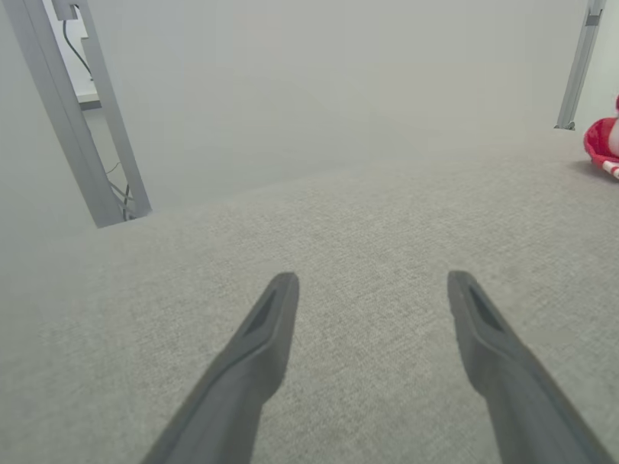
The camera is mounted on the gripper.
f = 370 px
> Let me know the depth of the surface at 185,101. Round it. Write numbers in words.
fifty-five centimetres
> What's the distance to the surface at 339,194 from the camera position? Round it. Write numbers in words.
twenty-nine centimetres
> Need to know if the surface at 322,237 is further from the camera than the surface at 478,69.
nope
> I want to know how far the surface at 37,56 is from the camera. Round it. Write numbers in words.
forty-six centimetres
